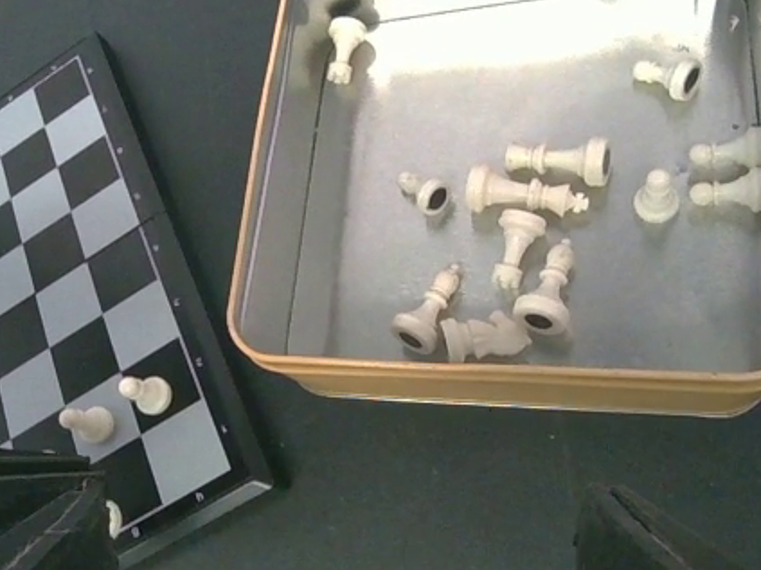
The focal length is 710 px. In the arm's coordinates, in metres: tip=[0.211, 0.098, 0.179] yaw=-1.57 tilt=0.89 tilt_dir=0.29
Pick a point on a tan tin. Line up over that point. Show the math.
Tan tin: pixel (529, 376)
Going straight down, the gripper lands at: (505, 553)
Error right in the picture ≈ 0.018 m
Error up in the picture ≈ 0.050 m
Picture right, in the arm's axes = (cos(yaw), sin(yaw)) = (cos(-1.57), sin(-1.57)) = (0.001, -1.000)
Picture up, in the arm's axes = (-sin(yaw), cos(yaw)) = (1.000, 0.001)
Move = error right · picture right + error up · picture up = 0.018 · (0.001, -1.000) + 0.050 · (1.000, 0.001) = (0.050, -0.018) m
Target = tip + move = (0.211, 0.098) + (0.050, -0.018) = (0.261, 0.080) m
Length of the move = √(0.050² + (-0.018)²) = 0.053 m
Lined up before the move (within 0.02 m)? 0.053 ≥ 0.02, so no
